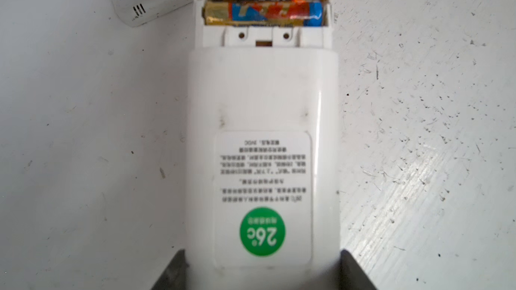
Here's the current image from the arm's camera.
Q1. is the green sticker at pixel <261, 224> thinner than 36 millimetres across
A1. yes

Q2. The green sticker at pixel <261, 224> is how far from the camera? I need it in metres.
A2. 0.081

